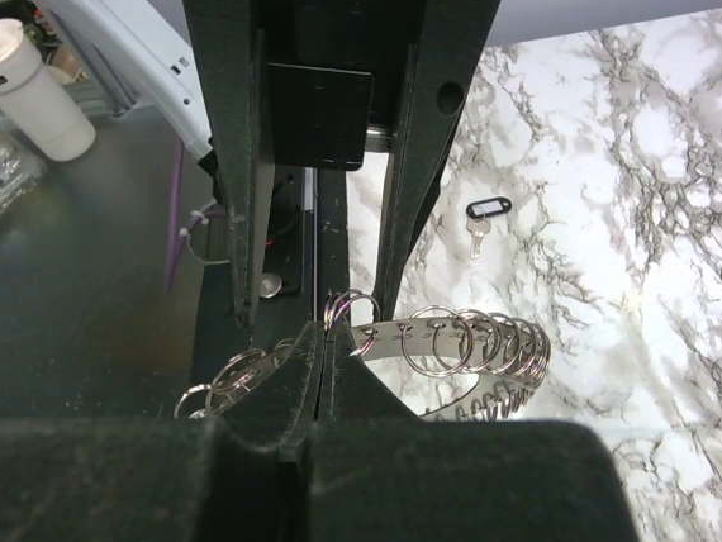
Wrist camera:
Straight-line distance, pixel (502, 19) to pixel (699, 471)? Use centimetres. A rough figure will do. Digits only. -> 58
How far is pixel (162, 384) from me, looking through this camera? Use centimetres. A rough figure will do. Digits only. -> 49
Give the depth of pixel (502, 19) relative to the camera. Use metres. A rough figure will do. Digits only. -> 0.68
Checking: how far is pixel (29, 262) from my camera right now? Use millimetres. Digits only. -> 604
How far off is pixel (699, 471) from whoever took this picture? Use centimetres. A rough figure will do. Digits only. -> 38
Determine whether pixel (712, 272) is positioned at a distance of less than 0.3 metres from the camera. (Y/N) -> N
